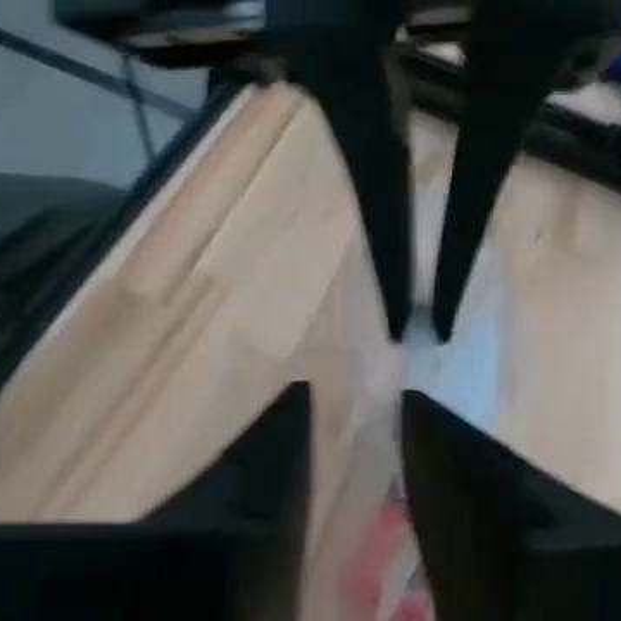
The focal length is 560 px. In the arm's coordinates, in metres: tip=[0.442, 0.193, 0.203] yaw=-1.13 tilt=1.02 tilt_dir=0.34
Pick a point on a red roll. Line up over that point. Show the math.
Red roll: at (383, 535)
Spot straight below the gripper: (266, 605)
Gap right in the picture: about 0.062 m
Gap up in the picture: about 0.036 m
Picture right, in the arm's axes = (cos(yaw), sin(yaw)) = (cos(-1.13), sin(-1.13)) = (0.427, -0.904)
Picture up, in the arm's axes = (-sin(yaw), cos(yaw)) = (0.904, 0.427)
Move = gap right * picture right + gap up * picture up = 0.062 * (0.427, -0.904) + 0.036 * (0.904, 0.427) = (0.059, -0.041) m
Goal = tip + move = (0.442, 0.193) + (0.059, -0.041) = (0.501, 0.152) m
Distance to move = sqrt(0.059^2 + (-0.041)^2) = 0.072 m
Lined up to begin with (within 0.02 m)? 0.072 >= 0.02, so no
